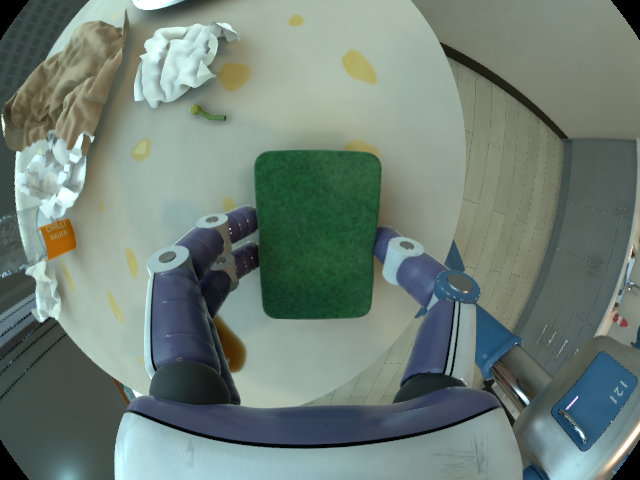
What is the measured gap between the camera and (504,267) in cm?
139.7

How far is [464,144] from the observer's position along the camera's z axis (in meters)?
0.137

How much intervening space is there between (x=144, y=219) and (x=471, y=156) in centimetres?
159.5

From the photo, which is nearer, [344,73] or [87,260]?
[344,73]

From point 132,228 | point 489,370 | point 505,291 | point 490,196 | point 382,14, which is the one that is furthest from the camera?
point 505,291

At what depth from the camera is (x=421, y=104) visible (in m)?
0.129

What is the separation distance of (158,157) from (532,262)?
2.429m

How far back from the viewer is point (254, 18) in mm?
105

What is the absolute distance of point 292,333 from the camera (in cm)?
17.1

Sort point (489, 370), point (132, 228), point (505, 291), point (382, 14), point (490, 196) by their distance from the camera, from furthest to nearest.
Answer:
point (505, 291) > point (490, 196) > point (489, 370) > point (132, 228) > point (382, 14)

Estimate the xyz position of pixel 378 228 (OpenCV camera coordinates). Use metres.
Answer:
(0.033, -0.006, 0.124)

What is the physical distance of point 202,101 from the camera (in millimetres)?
122

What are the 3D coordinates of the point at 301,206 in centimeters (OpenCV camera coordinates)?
(-0.9, -1.7, 11.1)

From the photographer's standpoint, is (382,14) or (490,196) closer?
(382,14)

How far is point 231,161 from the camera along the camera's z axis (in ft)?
0.442

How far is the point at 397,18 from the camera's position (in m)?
0.108

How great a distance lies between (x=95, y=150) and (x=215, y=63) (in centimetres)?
13.4

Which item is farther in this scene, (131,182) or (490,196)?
(490,196)

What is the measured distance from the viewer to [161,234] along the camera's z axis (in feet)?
0.474

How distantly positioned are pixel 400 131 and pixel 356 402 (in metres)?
2.210

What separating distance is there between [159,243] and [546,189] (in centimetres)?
240.8

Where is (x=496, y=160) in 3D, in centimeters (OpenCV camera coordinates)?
(122.1, -55.0, 117.2)

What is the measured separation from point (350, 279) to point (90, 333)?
33.9 centimetres
